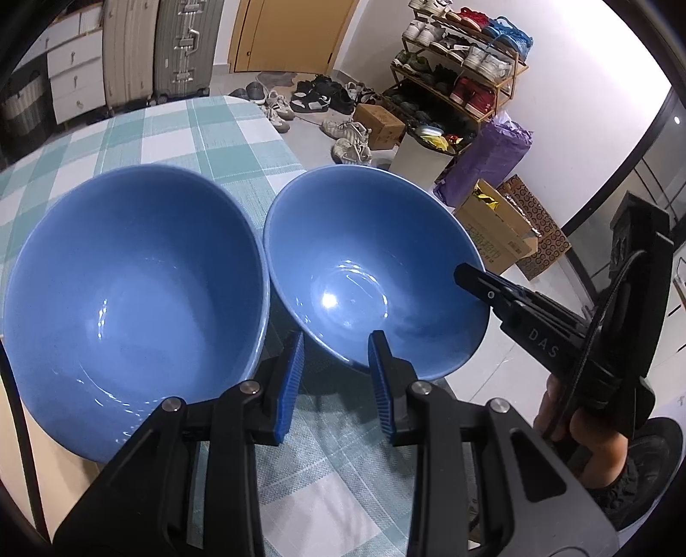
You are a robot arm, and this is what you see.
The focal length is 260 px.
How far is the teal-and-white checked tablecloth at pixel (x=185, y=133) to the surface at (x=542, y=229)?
Best guess: 76.8 inches.
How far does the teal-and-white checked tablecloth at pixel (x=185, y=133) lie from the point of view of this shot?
Roughly 13.0 inches.
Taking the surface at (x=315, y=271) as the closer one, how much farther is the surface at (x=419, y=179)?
46.9 inches farther.
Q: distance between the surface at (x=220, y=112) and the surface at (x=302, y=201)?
Close to 13.6 inches.
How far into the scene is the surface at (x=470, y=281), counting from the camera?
Around 7.6 inches.
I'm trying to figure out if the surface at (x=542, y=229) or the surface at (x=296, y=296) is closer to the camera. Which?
Going with the surface at (x=296, y=296).
